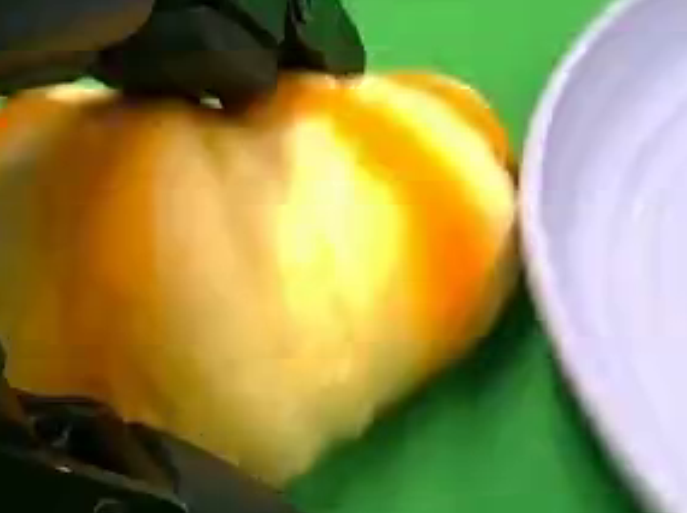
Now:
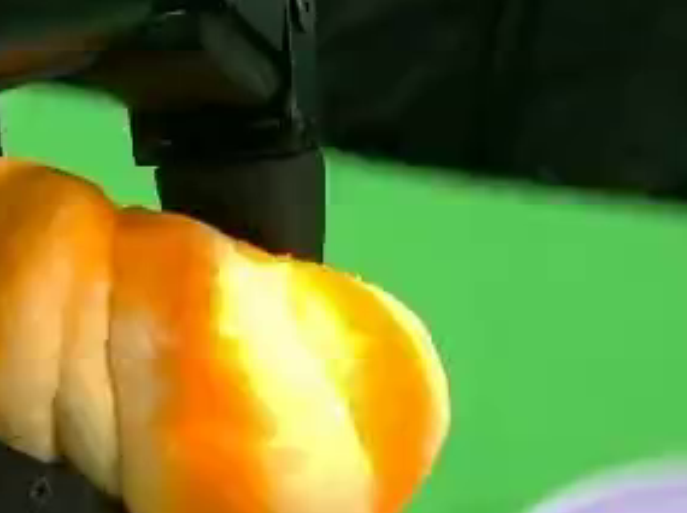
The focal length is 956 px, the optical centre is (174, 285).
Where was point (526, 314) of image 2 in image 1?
out of view
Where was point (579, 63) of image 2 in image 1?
out of view
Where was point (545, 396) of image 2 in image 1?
out of view
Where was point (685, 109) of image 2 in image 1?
out of view
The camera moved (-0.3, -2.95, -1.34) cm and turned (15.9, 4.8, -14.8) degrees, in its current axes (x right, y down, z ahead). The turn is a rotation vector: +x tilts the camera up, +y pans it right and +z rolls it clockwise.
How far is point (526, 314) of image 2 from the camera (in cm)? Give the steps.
Same point in image 1: out of view, so can't triangulate
Depth ≈ 32.1 cm
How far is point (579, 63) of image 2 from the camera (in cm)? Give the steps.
Same point in image 1: out of view, so can't triangulate
Depth ≈ 69.7 cm
